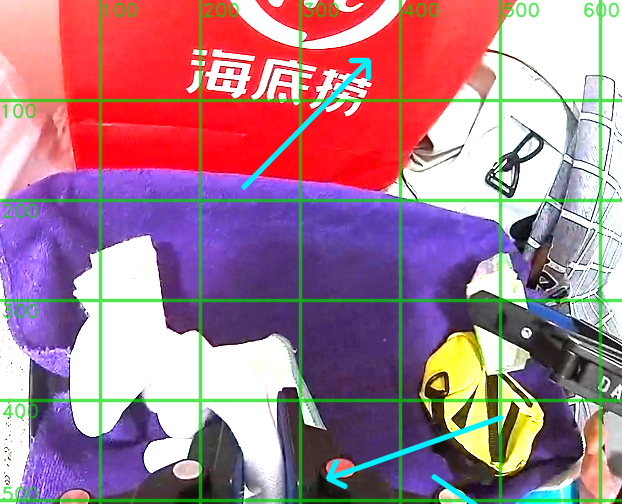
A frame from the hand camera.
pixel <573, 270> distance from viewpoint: 24.8 centimeters.
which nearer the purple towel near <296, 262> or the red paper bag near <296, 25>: The red paper bag.
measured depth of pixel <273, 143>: 21.1 centimeters.
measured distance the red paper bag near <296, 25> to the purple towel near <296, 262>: 13.5 centimeters.
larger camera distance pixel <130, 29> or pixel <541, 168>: Pixel <541, 168>.
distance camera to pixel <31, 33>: 12.9 centimeters.
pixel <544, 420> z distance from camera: 21.2 centimeters.
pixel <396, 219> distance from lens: 25.1 centimeters.
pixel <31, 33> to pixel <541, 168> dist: 37.9 centimeters.
